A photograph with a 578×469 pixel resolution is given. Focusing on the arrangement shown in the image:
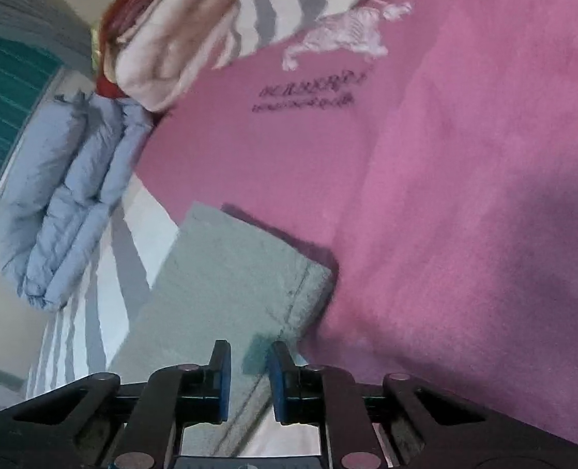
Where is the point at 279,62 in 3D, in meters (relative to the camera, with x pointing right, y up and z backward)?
(-0.006, 0.180, -0.374)

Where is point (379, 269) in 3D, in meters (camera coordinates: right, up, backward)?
(0.037, -0.014, -0.153)

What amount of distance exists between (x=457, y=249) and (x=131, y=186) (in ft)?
2.160

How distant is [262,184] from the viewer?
10.51 inches

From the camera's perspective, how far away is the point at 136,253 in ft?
1.450

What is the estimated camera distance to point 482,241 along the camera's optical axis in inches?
4.77

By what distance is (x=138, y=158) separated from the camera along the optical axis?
0.776m

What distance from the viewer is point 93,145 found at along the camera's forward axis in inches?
29.58

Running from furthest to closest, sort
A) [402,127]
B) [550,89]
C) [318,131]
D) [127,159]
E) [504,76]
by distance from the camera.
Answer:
[127,159]
[318,131]
[402,127]
[504,76]
[550,89]

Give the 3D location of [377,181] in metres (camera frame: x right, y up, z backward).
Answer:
(0.042, 0.025, -0.177)

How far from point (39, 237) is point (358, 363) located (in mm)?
867

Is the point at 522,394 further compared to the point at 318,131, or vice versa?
the point at 318,131

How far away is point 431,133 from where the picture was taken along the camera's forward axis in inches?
6.40

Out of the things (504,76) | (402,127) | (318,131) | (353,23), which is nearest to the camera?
(504,76)

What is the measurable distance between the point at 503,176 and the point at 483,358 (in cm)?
6.5

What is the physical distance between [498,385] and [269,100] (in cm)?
30.6

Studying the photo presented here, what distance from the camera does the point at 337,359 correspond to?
0.484 ft

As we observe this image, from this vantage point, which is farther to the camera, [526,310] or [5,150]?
[5,150]

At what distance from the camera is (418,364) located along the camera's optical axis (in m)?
0.119

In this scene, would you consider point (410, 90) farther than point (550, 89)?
Yes

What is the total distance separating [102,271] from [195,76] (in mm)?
430

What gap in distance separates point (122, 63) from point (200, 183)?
1.666 ft

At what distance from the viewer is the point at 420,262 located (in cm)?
13.8
